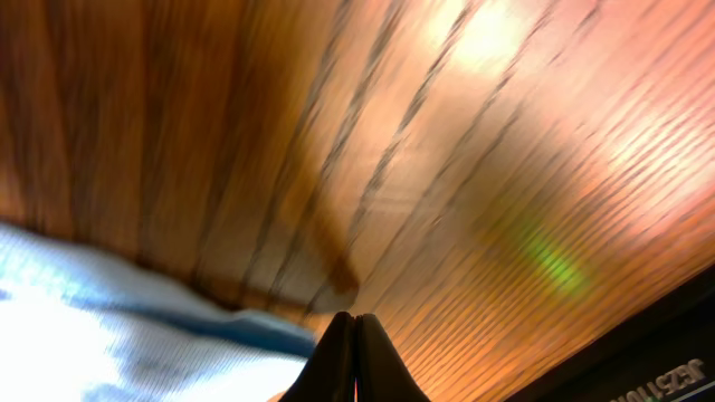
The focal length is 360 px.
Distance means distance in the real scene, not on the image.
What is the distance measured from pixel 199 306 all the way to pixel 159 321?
11 mm

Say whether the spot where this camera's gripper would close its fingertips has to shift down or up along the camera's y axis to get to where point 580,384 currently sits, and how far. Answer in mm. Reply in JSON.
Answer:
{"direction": "down", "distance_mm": 35}

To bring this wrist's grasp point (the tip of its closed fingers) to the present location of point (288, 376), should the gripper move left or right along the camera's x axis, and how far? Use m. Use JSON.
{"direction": "left", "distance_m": 0.022}

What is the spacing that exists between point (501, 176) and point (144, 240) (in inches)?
3.02

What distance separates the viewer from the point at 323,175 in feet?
0.233

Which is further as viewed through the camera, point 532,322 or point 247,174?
point 532,322

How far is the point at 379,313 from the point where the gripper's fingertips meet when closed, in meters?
0.015

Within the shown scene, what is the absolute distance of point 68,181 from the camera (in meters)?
0.061

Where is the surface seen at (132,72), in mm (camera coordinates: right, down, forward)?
(-32, -19, 52)

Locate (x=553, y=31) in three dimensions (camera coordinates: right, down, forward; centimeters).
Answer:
(3.4, -2.8, 6.1)

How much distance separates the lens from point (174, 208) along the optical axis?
0.227 ft

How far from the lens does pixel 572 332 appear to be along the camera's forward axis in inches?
5.69

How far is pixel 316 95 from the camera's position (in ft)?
0.197

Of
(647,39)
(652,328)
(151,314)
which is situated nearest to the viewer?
(647,39)

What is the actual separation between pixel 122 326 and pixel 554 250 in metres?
0.116

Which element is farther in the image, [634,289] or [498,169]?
[634,289]

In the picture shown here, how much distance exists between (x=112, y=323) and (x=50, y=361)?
0.070 ft

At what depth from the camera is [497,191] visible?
83 mm

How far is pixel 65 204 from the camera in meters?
0.064

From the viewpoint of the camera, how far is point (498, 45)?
0.199ft

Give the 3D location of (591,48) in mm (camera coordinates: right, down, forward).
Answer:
(42, -27, 64)

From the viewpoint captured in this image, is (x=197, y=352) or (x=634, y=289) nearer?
(x=197, y=352)

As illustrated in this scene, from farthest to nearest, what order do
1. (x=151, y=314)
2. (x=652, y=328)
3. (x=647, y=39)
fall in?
1. (x=652, y=328)
2. (x=151, y=314)
3. (x=647, y=39)

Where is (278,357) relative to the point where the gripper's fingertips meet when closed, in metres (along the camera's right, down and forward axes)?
(-0.023, 0.014, 0.015)

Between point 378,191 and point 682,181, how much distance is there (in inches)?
3.25

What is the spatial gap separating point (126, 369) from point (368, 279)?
7.0 cm

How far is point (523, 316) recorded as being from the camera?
127 mm
